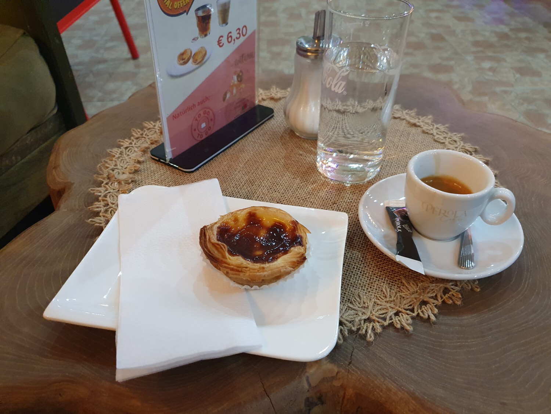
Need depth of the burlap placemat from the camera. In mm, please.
Estimated at 507 mm.
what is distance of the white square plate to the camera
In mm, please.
Estimated at 387 mm.
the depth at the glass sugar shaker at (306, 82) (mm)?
About 537 mm.
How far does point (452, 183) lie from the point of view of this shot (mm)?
Looks like 445 mm.
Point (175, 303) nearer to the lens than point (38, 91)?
yep
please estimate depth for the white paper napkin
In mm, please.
Estimated at 393 mm.
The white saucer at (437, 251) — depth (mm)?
430 mm or so.
